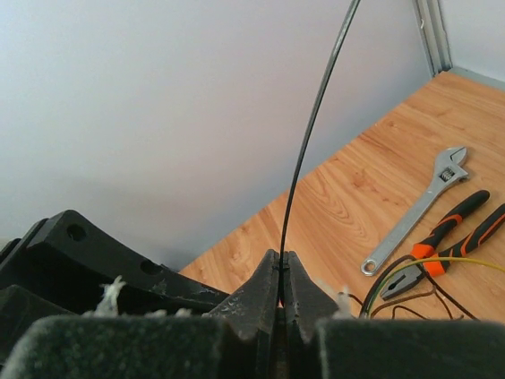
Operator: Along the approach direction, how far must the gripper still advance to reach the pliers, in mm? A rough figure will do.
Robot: About 144 mm along the axis.
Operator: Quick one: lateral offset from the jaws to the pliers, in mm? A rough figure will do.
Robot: About 165 mm to the right.
